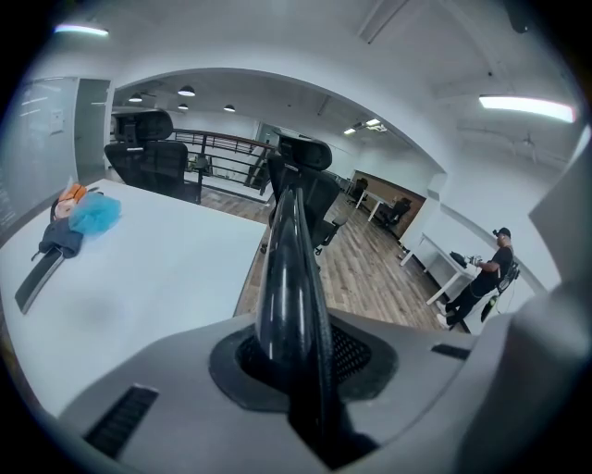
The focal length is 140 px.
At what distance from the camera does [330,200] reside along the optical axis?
0.748 m

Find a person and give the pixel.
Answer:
(480, 277)

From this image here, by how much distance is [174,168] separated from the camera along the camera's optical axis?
24.12 inches

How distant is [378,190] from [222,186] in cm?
516.6

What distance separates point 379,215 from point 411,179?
1.516 m

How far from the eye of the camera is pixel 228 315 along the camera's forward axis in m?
0.197

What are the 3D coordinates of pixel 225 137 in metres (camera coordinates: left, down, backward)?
(1.326, -1.844, -2.061)

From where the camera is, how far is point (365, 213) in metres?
4.898

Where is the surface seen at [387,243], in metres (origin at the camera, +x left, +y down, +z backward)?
(-2.187, 0.143, -3.084)

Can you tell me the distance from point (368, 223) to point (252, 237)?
13.955ft

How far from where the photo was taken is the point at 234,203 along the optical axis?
2.203 m

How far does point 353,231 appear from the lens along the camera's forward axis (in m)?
2.908

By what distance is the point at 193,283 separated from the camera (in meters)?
0.214

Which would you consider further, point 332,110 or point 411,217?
point 332,110

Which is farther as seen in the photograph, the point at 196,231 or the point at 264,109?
the point at 264,109

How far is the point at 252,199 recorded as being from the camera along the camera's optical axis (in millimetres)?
2499

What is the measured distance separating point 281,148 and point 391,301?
1946 millimetres

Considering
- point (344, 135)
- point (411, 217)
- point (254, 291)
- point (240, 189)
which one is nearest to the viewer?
point (254, 291)
